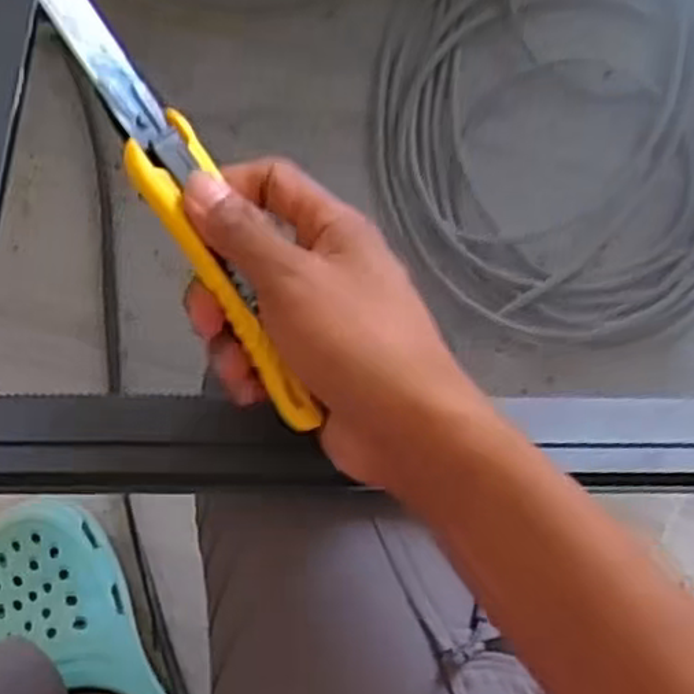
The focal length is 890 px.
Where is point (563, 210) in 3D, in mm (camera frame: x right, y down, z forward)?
(158, -99, 664)

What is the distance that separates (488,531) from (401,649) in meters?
0.10

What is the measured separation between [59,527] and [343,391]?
40.5 centimetres

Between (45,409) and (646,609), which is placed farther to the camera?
(45,409)

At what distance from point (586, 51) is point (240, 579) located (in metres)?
0.47

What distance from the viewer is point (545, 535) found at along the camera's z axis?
11.20 inches

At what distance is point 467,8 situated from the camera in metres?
0.67

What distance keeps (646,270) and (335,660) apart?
40.8 centimetres

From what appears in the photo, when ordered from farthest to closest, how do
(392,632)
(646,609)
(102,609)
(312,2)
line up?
1. (312,2)
2. (102,609)
3. (392,632)
4. (646,609)

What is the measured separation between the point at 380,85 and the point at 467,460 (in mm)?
438

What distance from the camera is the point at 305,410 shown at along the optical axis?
336mm

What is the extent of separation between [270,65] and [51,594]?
0.42 m

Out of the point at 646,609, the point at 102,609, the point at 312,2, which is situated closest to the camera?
the point at 646,609

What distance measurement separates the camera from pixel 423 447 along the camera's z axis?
29.5 centimetres

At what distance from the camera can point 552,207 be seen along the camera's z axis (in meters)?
0.66

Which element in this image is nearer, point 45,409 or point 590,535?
point 590,535

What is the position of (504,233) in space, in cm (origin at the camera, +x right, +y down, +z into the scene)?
(11.5, -8.2, 65.9)

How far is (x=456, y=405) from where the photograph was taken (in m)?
0.29

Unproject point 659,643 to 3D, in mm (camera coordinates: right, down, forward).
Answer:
(97, 92, 272)

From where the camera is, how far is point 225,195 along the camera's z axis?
328 millimetres

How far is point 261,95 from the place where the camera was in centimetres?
67.4

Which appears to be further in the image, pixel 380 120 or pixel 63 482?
pixel 380 120

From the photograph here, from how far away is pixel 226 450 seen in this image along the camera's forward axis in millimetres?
386
